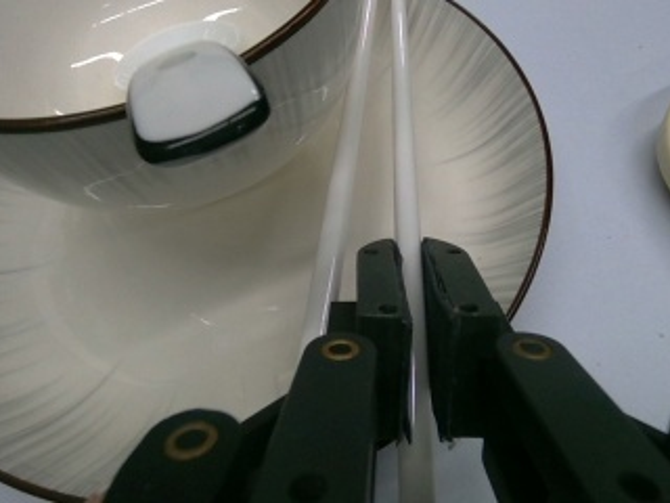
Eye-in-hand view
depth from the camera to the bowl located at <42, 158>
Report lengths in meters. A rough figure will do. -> 0.09
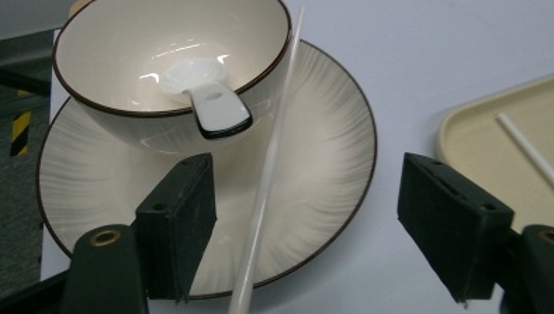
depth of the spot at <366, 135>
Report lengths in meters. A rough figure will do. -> 0.17
